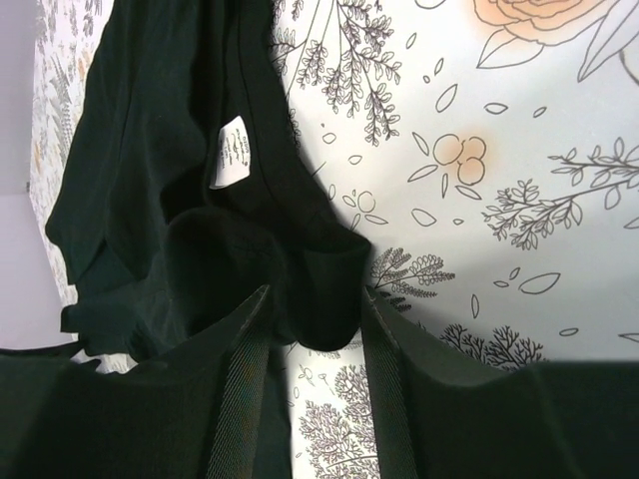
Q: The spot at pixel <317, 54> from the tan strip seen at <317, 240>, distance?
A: tan strip not visible
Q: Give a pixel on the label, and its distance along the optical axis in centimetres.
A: <232, 151>, 19.4cm
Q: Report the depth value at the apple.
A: can't see any apple
